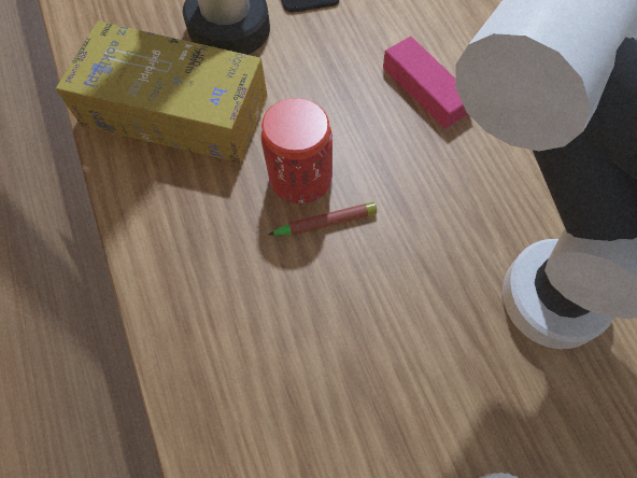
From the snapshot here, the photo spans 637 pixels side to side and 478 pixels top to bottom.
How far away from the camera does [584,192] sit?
13.22 inches

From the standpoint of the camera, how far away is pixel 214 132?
55.6 cm

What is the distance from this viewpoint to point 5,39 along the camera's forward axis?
2.417 ft

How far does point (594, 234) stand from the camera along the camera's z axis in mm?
360

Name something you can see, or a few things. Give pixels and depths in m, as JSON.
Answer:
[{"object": "jar", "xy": [297, 150], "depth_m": 0.487}, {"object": "block", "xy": [425, 81], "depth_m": 0.604}, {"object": "marker", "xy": [327, 220], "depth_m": 0.551}, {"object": "box", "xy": [165, 90], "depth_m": 0.562}]

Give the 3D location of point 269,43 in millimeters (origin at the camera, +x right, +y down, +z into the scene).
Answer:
(-59, -241, 670)

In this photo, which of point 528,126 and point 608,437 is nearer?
point 528,126

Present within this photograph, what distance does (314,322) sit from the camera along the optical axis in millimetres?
519

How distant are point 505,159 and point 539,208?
0.070m

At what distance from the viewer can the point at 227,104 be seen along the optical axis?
1.815 ft

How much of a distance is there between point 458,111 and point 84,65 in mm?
398

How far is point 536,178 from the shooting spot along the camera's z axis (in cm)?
58.2

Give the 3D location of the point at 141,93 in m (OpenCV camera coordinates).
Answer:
(-0.175, -0.146, 0.561)

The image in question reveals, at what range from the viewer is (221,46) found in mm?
639

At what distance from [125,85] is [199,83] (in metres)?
0.072

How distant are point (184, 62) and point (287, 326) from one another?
295mm
